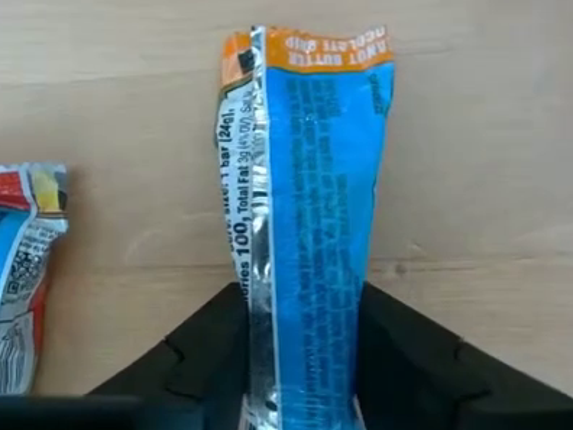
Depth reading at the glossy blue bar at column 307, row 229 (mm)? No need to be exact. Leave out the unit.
87

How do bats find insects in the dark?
Many bats make high-pitched calls and listen for the echoes.

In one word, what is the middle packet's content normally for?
Eating

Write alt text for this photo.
Black gripper fingers on either side of a wrapped snack bar on a wooden surface, with another packet at the left.

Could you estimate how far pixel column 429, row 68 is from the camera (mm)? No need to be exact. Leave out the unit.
116

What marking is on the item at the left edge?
A black-and-white square code

